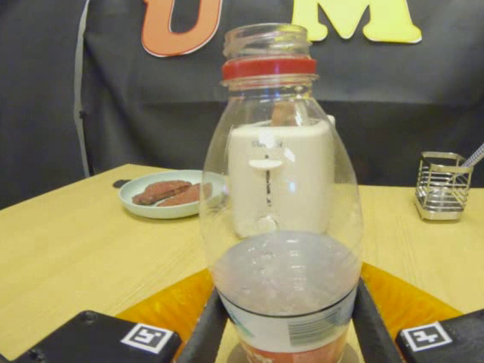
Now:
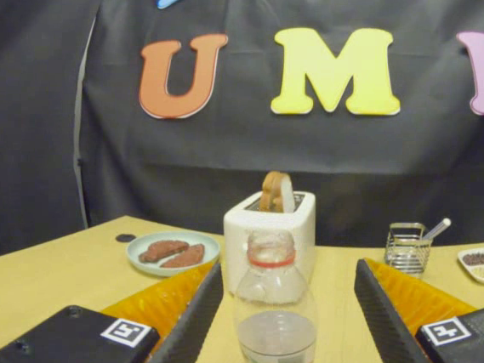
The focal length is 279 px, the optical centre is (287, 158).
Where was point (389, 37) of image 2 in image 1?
out of view
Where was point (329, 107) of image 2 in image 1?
[345, 34]
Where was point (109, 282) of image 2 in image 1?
[101, 228]
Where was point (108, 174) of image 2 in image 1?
[110, 121]
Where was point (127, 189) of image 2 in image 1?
[129, 134]
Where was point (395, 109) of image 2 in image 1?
[417, 37]
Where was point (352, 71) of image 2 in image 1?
[368, 1]
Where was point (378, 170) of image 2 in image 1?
[401, 101]
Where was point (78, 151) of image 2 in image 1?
[80, 104]
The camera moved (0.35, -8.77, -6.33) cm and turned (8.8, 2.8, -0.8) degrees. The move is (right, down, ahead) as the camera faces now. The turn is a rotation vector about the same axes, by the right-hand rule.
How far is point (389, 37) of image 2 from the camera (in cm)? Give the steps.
In image 1: out of view, so can't triangulate
Depth ~ 69.8 cm
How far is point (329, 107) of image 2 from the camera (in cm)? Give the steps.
In image 1: (345, 34)
Lens distortion: too large to triangulate
Depth ~ 71.2 cm
